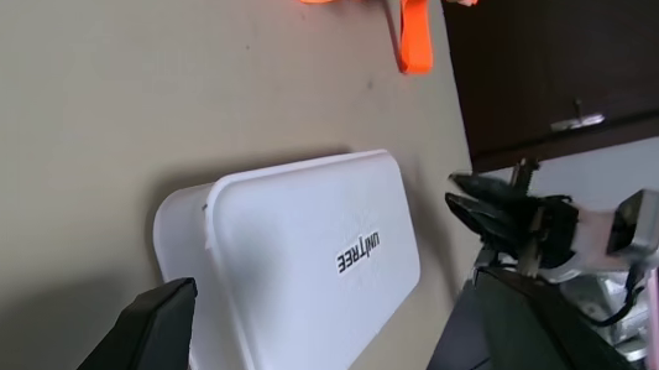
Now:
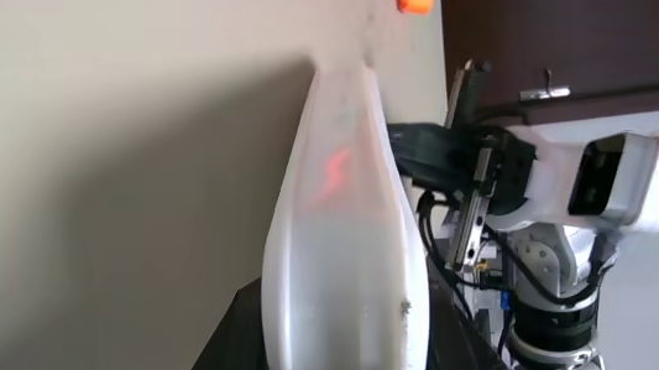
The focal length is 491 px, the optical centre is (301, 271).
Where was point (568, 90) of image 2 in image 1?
[601, 117]
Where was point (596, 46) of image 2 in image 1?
[624, 71]
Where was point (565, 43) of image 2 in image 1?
[591, 73]
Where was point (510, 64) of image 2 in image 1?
[537, 99]
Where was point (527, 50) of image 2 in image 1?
[552, 83]
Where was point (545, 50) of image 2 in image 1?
[571, 81]
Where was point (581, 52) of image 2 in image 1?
[609, 79]
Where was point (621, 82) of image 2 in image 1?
[656, 103]
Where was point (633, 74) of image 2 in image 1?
out of view
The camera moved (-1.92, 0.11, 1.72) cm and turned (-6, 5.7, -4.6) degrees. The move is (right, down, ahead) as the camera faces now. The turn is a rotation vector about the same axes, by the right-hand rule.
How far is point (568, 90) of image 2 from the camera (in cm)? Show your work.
Match in image 1: (601, 117)
Lens distortion: small
Corrected for the turn = (601, 117) rotated by (6, -5.7, 4.6) degrees = (560, 91)
Shift in x = 560 - 568 = -8 px, too small to triangulate
Estimated depth ≈ 180.2 cm
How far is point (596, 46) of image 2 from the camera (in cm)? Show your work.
Match in image 1: (624, 71)
Lens distortion: small
Corrected for the turn = (624, 71) rotated by (6, -5.7, 4.6) degrees = (587, 47)
Shift in x = 587 - 596 = -9 px, too small to triangulate
Estimated depth ≈ 173.6 cm
